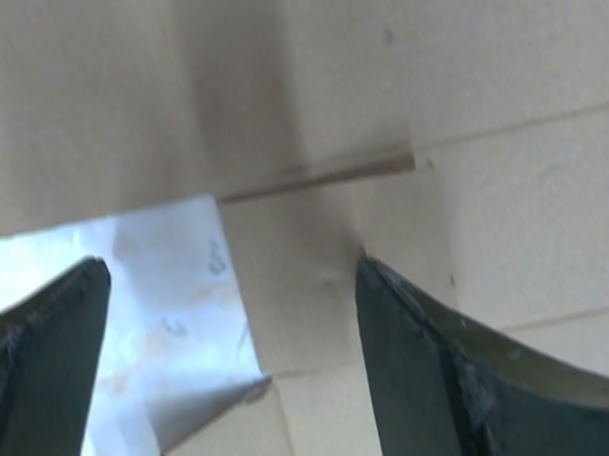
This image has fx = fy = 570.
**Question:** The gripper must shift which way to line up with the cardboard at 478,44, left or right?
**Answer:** right

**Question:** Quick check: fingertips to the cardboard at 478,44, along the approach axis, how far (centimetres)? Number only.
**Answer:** 3.9

